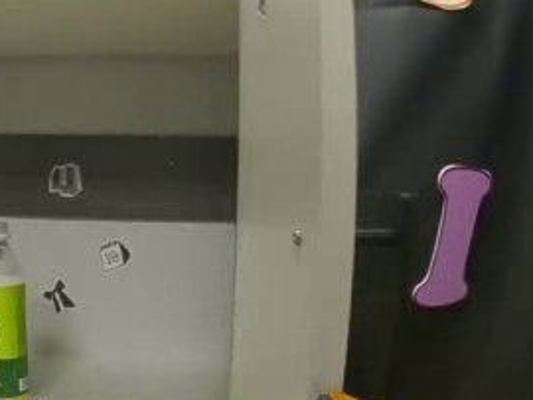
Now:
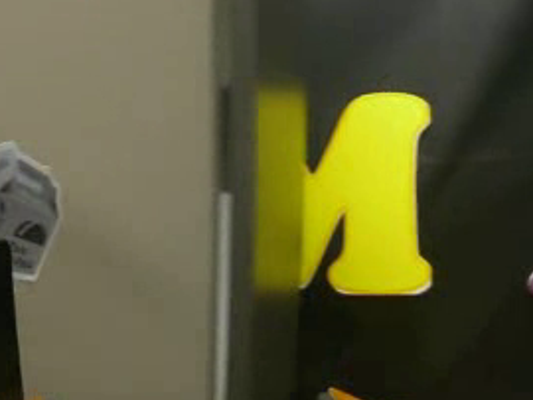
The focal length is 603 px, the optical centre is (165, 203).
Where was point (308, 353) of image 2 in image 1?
hidden
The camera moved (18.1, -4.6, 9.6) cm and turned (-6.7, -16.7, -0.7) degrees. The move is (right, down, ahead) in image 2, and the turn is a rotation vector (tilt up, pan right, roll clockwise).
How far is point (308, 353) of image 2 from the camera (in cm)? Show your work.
In image 1: hidden, so can't triangulate
Depth by eye ~ 86.4 cm
